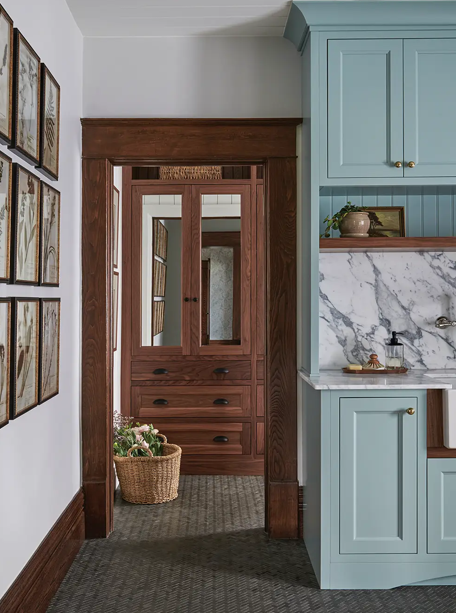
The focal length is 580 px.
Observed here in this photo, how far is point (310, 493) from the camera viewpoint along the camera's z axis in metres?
2.81

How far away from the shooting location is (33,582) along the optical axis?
2127mm

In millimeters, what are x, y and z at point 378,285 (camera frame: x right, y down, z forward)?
(829, -113, 3208)

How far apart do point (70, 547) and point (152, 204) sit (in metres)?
2.47

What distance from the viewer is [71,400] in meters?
2.87

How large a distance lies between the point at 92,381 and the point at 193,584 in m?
1.14

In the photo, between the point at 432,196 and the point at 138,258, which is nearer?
the point at 432,196

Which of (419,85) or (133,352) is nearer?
(419,85)

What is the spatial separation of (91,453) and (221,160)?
1710 mm

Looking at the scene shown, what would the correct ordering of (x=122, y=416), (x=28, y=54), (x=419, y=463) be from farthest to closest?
(x=122, y=416) → (x=419, y=463) → (x=28, y=54)

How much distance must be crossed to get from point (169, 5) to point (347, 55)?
885mm

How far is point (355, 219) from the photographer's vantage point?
9.50ft

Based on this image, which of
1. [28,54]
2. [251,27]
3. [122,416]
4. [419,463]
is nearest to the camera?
[28,54]

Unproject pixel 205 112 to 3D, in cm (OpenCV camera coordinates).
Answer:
(-12, -103, 310)

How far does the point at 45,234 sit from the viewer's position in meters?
2.35

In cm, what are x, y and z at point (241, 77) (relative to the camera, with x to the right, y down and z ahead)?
(7, -122, 312)

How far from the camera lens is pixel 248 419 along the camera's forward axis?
427 centimetres

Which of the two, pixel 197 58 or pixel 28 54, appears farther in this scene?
pixel 197 58

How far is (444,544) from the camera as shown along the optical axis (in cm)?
251

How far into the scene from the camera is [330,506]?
251cm

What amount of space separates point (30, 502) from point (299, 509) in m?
1.50

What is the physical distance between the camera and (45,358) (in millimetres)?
2312

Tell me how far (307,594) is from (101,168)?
2.29 m
